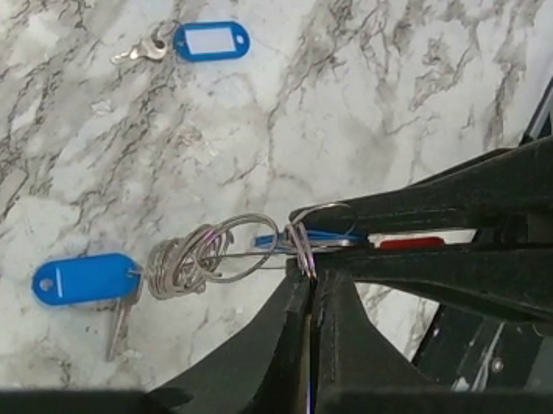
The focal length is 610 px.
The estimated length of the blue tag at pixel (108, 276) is 5.0 cm.
